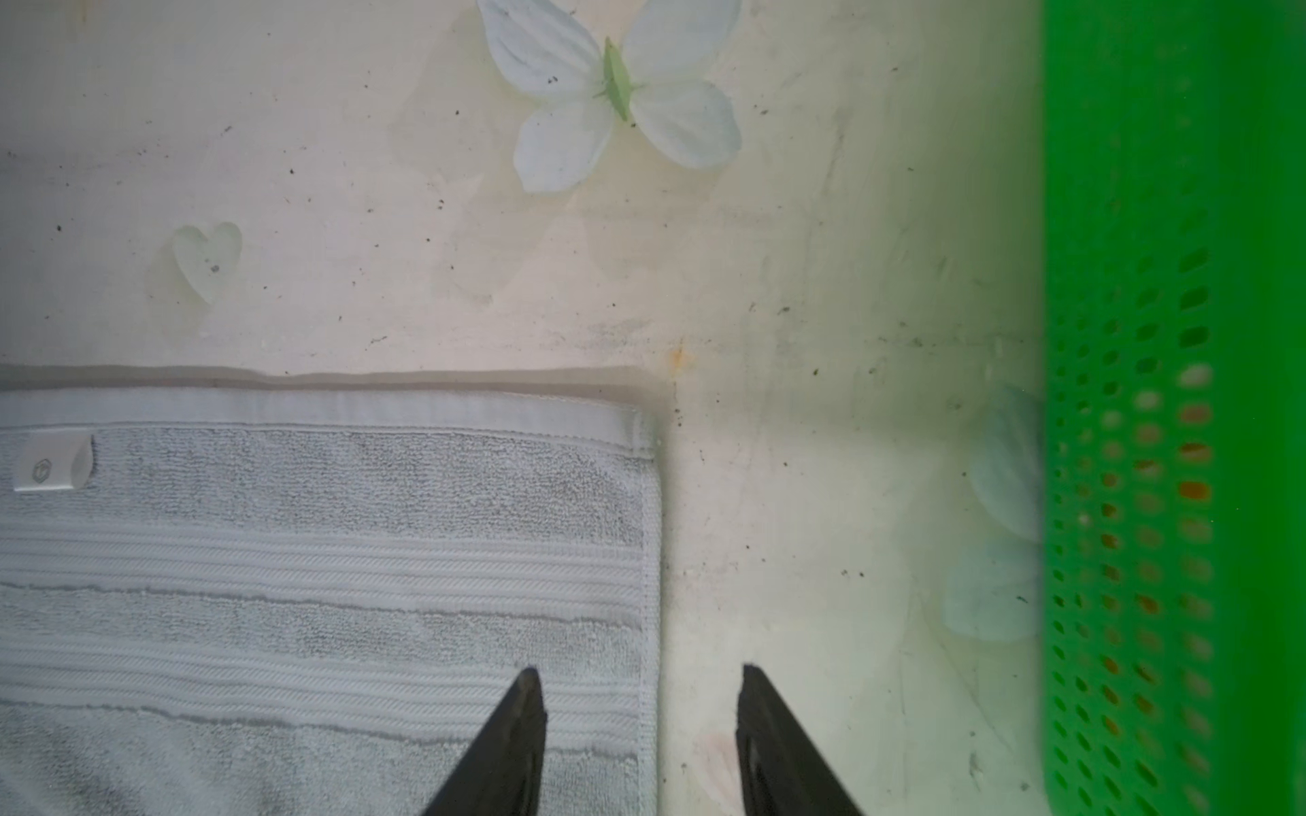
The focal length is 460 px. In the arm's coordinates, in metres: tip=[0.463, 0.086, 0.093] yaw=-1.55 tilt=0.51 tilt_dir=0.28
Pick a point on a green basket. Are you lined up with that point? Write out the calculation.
Green basket: at (1177, 83)
Going straight down, the gripper lands at: (664, 578)
Offset right in the image ≈ 0.116 m
Offset up in the image ≈ 0.121 m
Image right, in the arm's axes = (cos(yaw), sin(yaw)) = (cos(-1.55), sin(-1.55)) = (0.021, -1.000)
Image up, in the arm's axes = (-sin(yaw), cos(yaw)) = (1.000, 0.021)
Move = offset right × image right + offset up × image up = 0.116 × (0.021, -1.000) + 0.121 × (1.000, 0.021) = (0.123, -0.113) m
New position = tip + move = (0.463, 0.086) + (0.123, -0.113) = (0.586, -0.027) m
Length of the move = √(0.123² + (-0.113)²) = 0.167 m
Lined up (within 0.02 m)? 0.167 ≥ 0.02, so no
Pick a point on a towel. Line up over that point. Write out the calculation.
Towel: at (279, 610)
Going straight down, the gripper lands at: (664, 578)
Offset right in the image ≈ -0.160 m
Offset up in the image ≈ -0.017 m
Image right, in the arm's axes = (cos(yaw), sin(yaw)) = (cos(-1.55), sin(-1.55)) = (0.021, -1.000)
Image up, in the arm's axes = (-sin(yaw), cos(yaw)) = (1.000, 0.021)
Move = offset right × image right + offset up × image up = -0.160 × (0.021, -1.000) + (-0.017) × (1.000, 0.021) = (-0.020, 0.160) m
New position = tip + move = (0.463, 0.086) + (-0.020, 0.160) = (0.443, 0.246) m
Length of the move = √((-0.020)² + 0.160²) = 0.161 m
Lined up before moving (within 0.02 m)? 0.161 ≥ 0.02, so no
